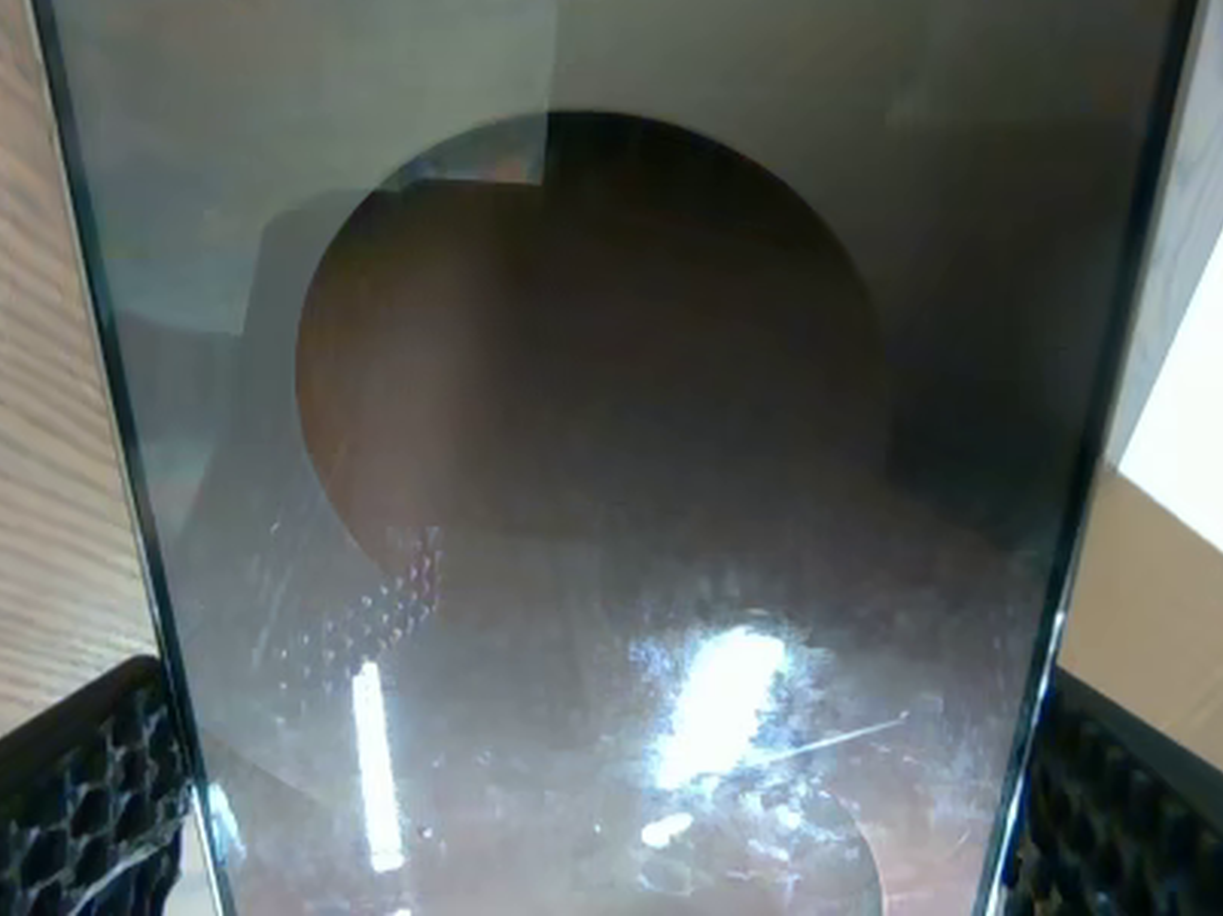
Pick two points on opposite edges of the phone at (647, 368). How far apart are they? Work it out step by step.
Physical size ≈ 7.9 cm
Endpoints: (108, 368), (1118, 368)
Size in the image = 1118 − 108 = 1010 px
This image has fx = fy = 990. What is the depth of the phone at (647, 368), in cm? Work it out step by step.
Distance = focal length × physical size ÷ size in the image = 990 × 7.9 ÷ 1010 = 7.7 cm
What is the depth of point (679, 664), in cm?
8.6
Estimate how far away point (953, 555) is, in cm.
8.2
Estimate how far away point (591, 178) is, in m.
0.072
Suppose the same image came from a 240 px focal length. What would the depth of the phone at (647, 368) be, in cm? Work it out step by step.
Distance = focal length × physical size ÷ size in the image = 240 × 7.9 ÷ 1010 = 1.9 cm
